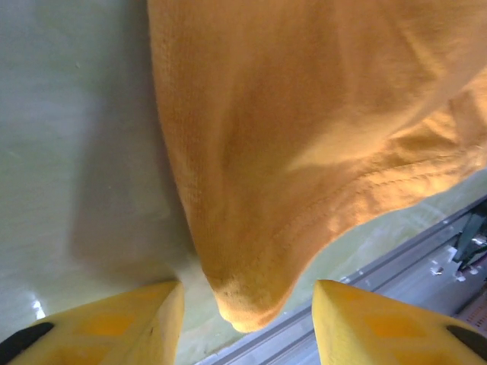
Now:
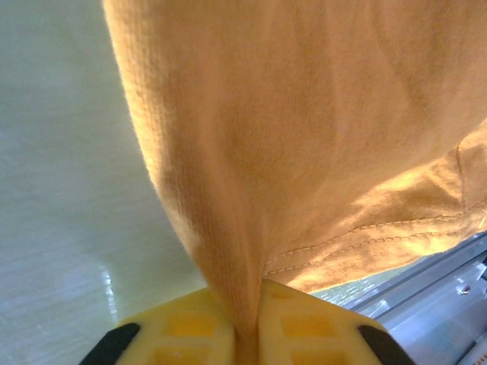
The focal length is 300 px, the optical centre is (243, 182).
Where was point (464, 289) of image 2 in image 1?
[438, 270]
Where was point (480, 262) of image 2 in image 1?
[451, 246]
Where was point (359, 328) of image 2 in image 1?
on the gripper
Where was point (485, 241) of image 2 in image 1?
[454, 226]
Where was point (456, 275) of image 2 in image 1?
[430, 258]
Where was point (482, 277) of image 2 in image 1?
[453, 260]
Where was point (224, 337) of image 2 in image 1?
on the gripper
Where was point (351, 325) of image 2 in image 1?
on the gripper
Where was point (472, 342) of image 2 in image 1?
hidden
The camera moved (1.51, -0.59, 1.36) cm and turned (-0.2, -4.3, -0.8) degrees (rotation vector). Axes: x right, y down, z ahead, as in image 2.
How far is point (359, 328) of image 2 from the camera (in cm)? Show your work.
In image 1: it moves with the camera, so can't triangulate
Depth ≈ 6.2 cm
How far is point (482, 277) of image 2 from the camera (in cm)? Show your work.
In image 1: (453, 260)
Lens distortion: small
Corrected for the turn = (453, 260) rotated by (0.2, 4.3, 0.8) degrees = (487, 267)
Parallax in y = 267 - 277 = -10 px
Pixels from centre = 267 - 182 = 85 px
Depth = (focal length * move down - pixels from centre * move ahead) / parallax = (300 * (-0.59) - 85 * 1.36) / (-10) = (-177 - 115.6) / (-10) = -292.6 / (-10) = 29.3 cm
